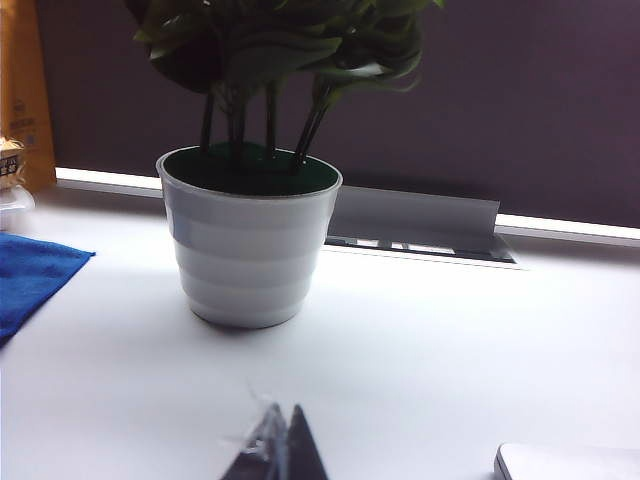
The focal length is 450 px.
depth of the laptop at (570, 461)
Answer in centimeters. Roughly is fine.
29 cm.
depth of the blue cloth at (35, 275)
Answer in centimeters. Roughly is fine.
45 cm.
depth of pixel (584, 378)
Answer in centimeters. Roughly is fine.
40 cm.
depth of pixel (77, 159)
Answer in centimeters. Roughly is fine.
69 cm.
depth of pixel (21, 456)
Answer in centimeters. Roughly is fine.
27 cm.
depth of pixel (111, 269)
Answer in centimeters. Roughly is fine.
48 cm.
